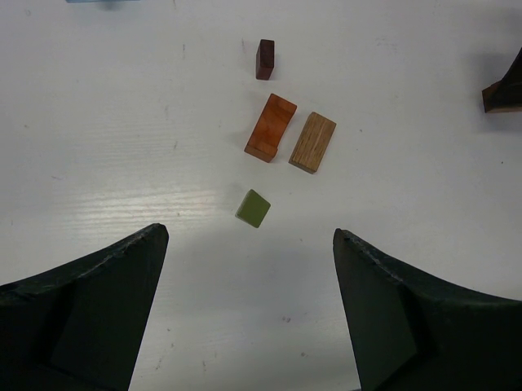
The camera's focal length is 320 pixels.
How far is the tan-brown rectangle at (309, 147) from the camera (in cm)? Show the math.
Actual size: about 6.0 cm
Opposite edges: (301, 168), (323, 117)
Size in pixels = sqrt((323 - 301)^2 + (168 - 117)^2) = 56 px
Distance from the camera = focal length * actual size / size in pixels = 320 * 6.0 / 56 = 34.3 cm
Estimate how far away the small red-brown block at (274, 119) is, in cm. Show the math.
Actual size: about 6.4 cm
Opposite edges: (257, 157), (284, 99)
Size in pixels = sqrt((284 - 257)^2 + (157 - 99)^2) = 64 px
Distance from the camera = focal length * actual size / size in pixels = 320 * 6.4 / 64 = 32.0 cm
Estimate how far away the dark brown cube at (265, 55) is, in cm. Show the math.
Actual size: about 3.8 cm
Opposite edges: (265, 40), (265, 79)
Size in pixels = 79 - 40 = 39 px
Distance from the camera = focal length * actual size / size in pixels = 320 * 3.8 / 39 = 31.2 cm
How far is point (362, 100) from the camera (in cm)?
36.7
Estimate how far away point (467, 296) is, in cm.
7.2
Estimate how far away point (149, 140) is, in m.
0.323
